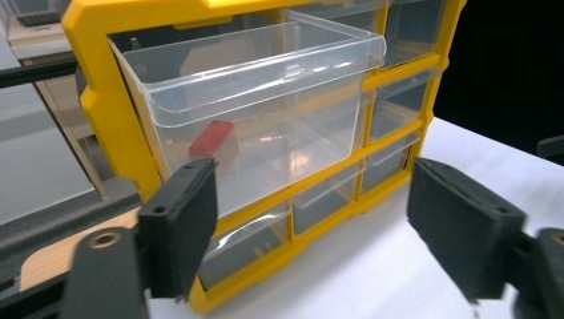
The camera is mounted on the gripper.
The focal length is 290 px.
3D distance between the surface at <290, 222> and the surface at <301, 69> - 24.9 cm.
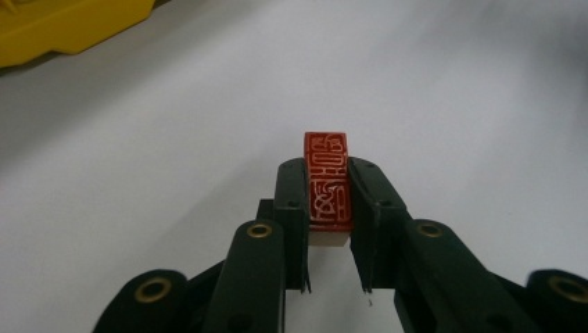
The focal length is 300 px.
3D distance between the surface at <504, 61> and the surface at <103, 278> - 25.6 cm.
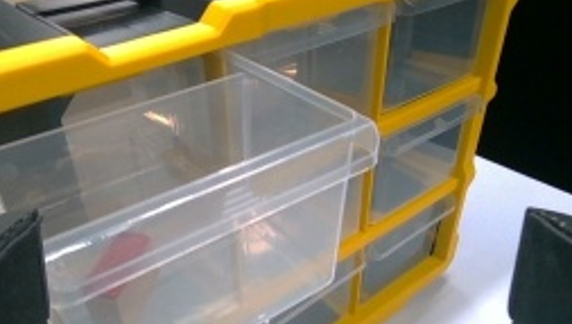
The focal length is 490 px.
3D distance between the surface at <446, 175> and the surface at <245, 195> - 34.9 cm.
